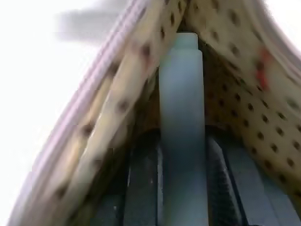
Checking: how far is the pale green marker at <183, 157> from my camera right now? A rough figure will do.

8 cm

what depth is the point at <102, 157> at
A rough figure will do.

7 cm

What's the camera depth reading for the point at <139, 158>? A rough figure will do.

7 cm

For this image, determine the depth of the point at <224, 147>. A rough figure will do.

7 cm

